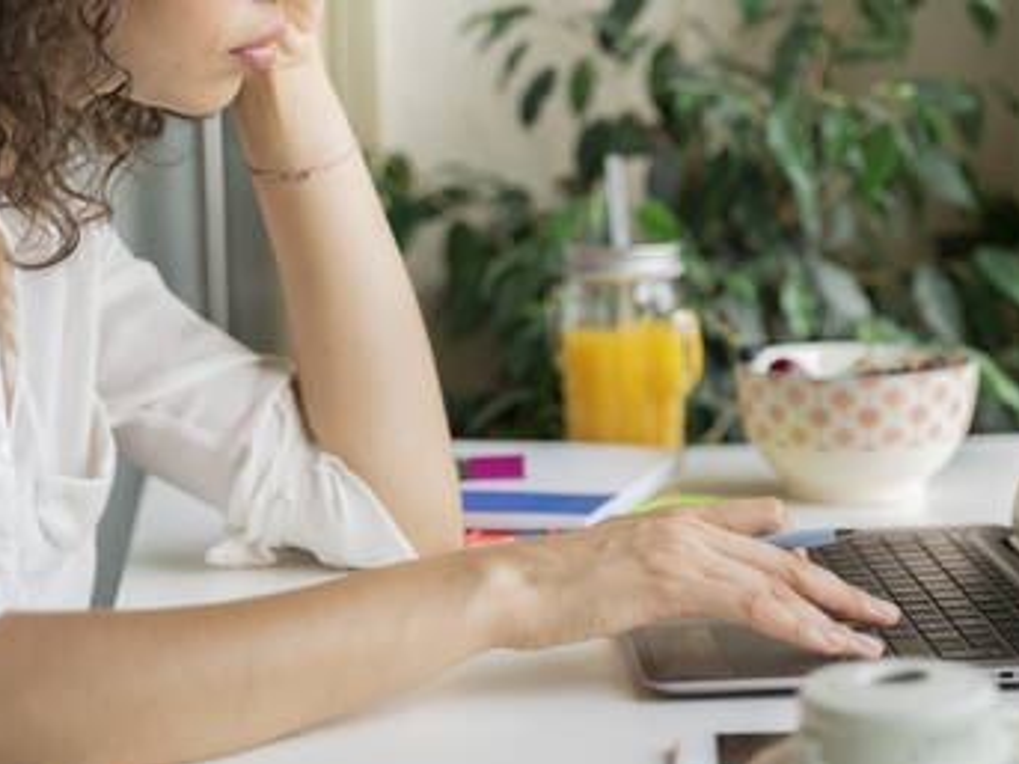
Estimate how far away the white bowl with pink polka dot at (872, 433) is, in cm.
141.2
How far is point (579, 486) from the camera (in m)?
1.45
